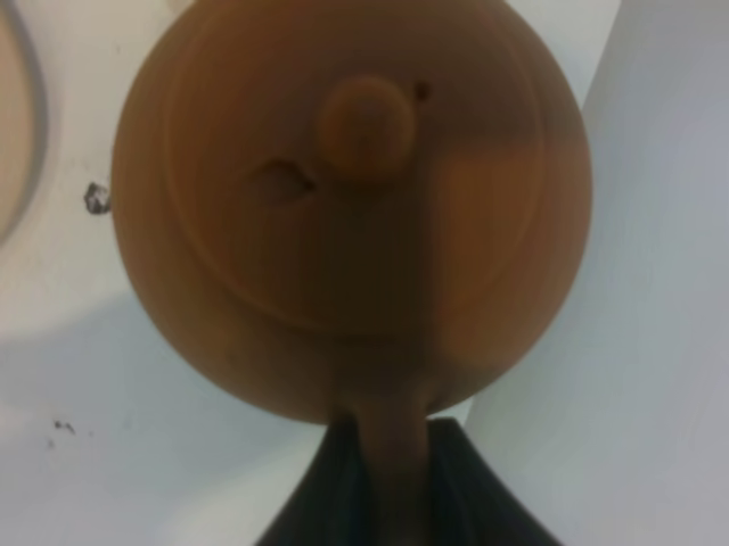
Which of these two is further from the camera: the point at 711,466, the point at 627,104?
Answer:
The point at 711,466
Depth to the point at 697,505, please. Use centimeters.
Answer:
39.4cm
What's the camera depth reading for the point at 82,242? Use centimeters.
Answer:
19.6cm
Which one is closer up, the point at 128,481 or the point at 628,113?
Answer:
The point at 128,481
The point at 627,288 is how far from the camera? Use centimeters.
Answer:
34.0cm
